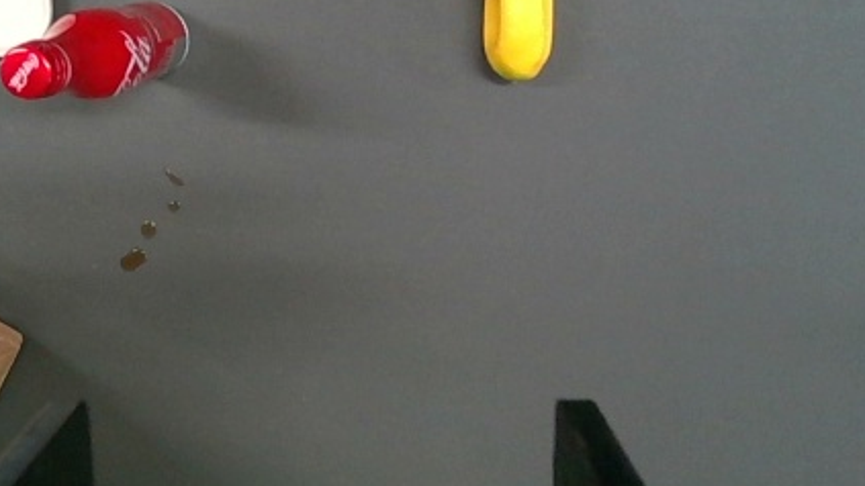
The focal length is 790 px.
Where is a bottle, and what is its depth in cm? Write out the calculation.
Pixel: (101, 52)
Edge pixels: (88, 8), (98, 96)
Apparent size = sqrt((98 - 88)^2 + (96 - 8)^2) = 89 px
True size: about 5.2 cm
Depth = focal length * true size / apparent size = 790 * 5.2 / 89 = 46.2 cm
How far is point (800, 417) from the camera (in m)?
0.59
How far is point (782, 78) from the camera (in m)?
0.54
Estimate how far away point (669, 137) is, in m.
0.55
